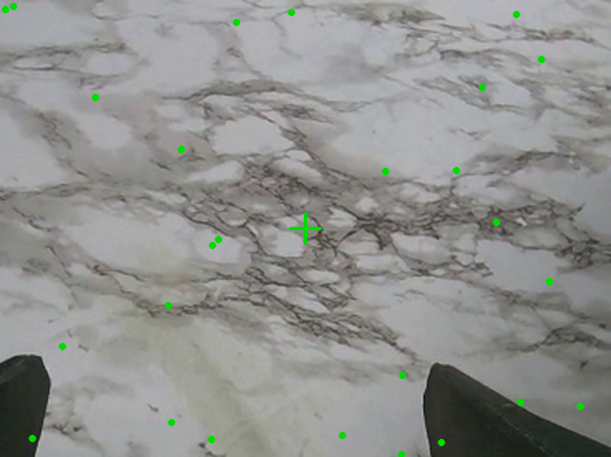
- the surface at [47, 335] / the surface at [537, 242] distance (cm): 32.8
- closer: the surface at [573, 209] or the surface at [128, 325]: surface at [128, 325]
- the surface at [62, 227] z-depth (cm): 39.9
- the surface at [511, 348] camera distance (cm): 40.4
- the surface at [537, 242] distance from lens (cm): 46.4
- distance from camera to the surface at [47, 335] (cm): 35.1
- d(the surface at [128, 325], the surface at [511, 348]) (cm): 23.3
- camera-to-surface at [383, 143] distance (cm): 49.8
